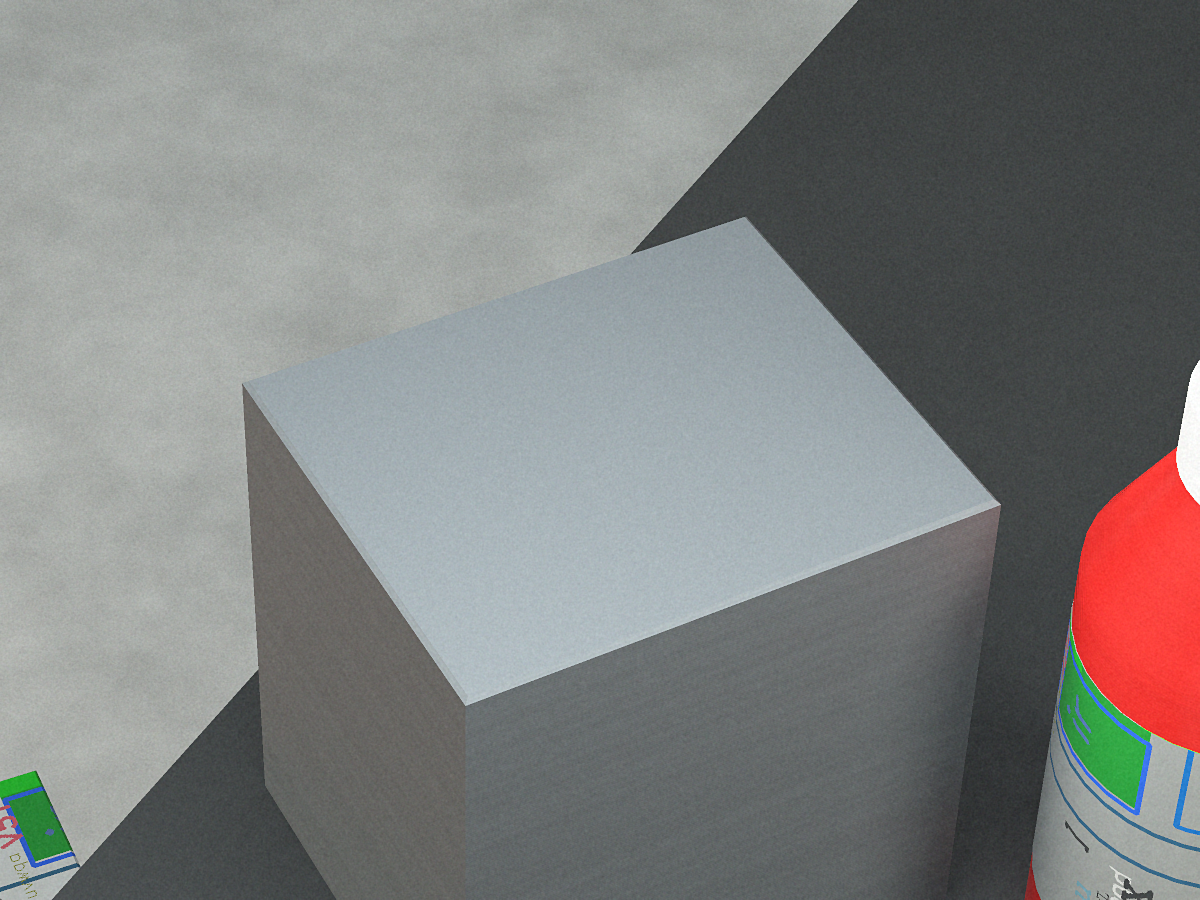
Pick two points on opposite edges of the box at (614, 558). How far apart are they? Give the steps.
Actual span ~ 11.7 cm
Opposite edges: (252, 558), (993, 558)
Span in pixels = 993 - 252 = 741 px
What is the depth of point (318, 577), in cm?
54.0
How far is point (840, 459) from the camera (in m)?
0.53
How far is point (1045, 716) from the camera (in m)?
0.62
